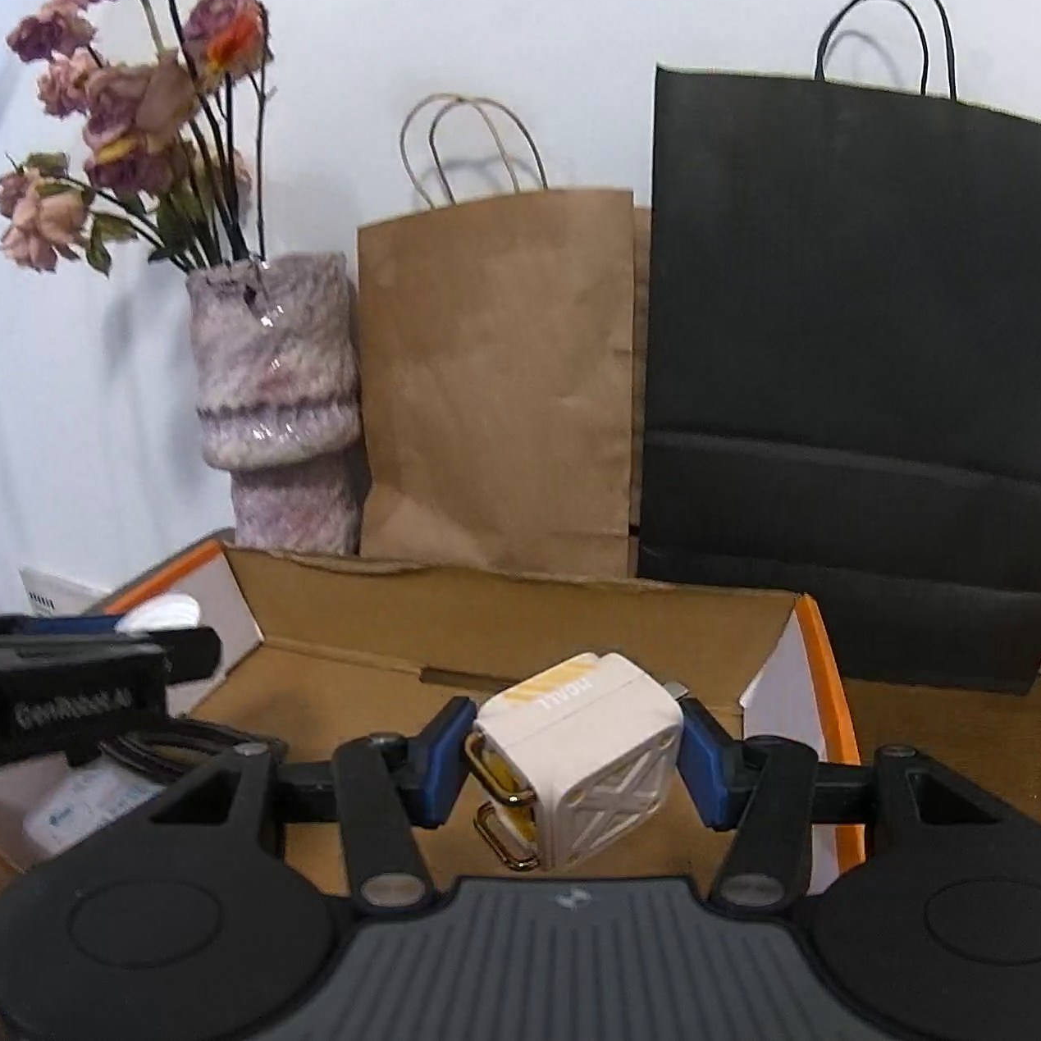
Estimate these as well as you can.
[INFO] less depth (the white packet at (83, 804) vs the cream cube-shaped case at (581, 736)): the cream cube-shaped case
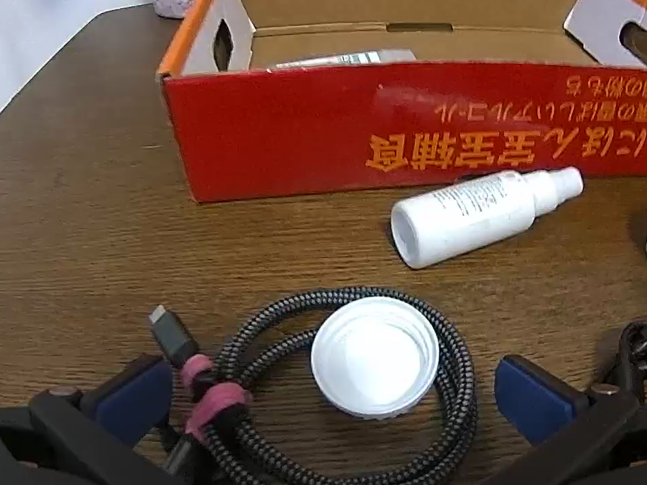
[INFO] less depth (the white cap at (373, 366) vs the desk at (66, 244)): the white cap
